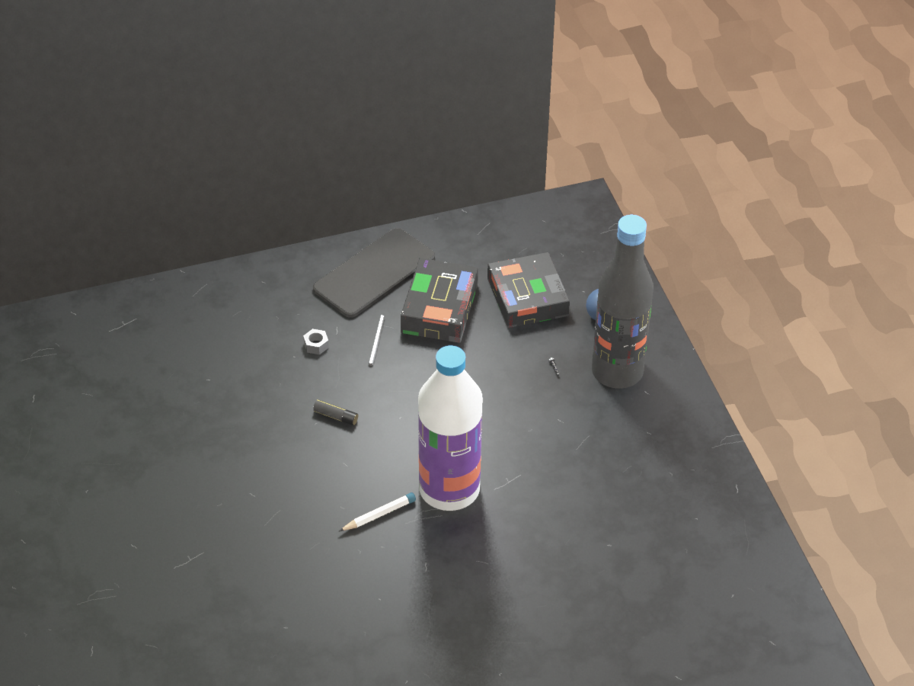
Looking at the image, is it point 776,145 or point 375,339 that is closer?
point 375,339

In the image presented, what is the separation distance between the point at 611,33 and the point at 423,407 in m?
2.14

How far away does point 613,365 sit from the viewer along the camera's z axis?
2265mm

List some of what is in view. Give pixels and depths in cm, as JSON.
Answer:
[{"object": "pencil", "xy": [380, 511], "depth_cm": 215.7}]

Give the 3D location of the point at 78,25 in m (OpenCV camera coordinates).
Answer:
(-0.451, -0.378, 2.394)

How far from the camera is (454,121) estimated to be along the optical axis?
2.69 metres

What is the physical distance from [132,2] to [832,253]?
5.462ft

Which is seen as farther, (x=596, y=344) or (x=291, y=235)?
(x=291, y=235)

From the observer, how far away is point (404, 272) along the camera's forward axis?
2.40 m

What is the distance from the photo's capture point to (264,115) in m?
2.58

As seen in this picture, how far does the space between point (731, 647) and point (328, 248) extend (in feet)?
2.36

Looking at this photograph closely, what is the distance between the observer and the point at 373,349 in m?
2.32

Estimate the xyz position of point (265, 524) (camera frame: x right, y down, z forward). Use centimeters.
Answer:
(-20.6, 19.4, 215.7)

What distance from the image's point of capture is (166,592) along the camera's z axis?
6.875ft

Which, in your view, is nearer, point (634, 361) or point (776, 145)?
point (634, 361)

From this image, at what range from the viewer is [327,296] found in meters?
2.37

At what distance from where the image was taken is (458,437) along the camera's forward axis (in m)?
2.08

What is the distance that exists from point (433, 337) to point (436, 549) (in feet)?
1.00
